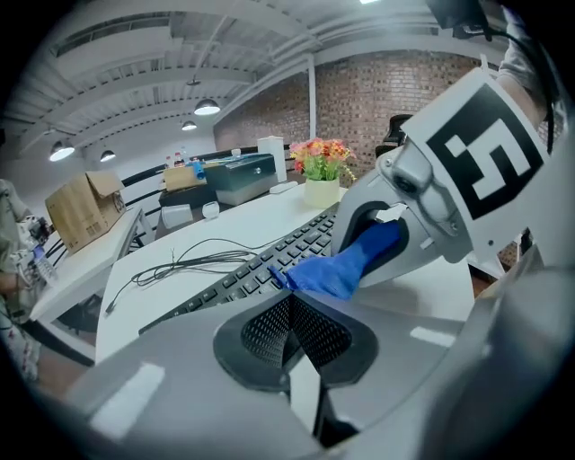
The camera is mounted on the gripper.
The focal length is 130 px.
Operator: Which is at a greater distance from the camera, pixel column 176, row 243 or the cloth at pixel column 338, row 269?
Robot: pixel column 176, row 243
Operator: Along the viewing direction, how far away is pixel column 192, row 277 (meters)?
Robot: around 0.188 m
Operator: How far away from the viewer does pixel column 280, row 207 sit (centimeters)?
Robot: around 39.3 cm
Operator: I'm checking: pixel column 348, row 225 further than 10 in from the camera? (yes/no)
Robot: no
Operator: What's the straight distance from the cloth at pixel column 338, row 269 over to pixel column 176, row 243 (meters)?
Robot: around 0.348 m
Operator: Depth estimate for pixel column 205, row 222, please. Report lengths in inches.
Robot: around 13.7 in
